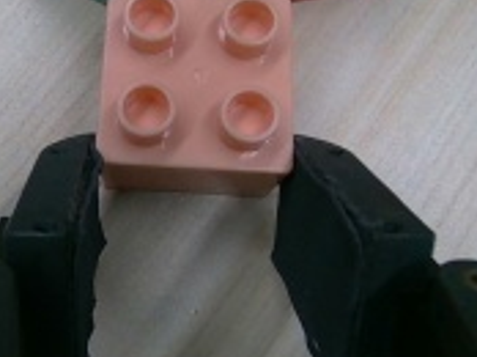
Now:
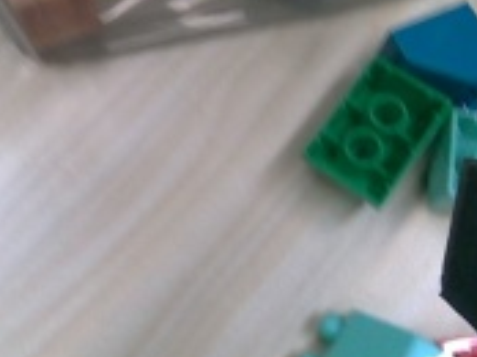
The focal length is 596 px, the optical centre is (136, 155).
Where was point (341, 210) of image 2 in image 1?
out of view
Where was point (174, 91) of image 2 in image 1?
out of view
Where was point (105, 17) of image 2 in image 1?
out of view
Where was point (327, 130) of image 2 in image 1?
out of view
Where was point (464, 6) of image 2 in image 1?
out of view
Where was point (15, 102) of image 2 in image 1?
out of view
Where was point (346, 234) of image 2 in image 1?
out of view
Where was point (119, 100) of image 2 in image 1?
out of view
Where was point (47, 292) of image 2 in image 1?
out of view
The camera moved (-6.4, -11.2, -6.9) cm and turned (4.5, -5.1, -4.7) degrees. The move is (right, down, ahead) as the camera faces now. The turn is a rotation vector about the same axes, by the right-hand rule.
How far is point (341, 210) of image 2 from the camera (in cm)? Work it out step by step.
In image 1: out of view, so can't triangulate
Estimated depth ≈ 22.1 cm
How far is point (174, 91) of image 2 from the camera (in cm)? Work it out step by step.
In image 1: out of view, so can't triangulate
Estimated depth ≈ 24.1 cm
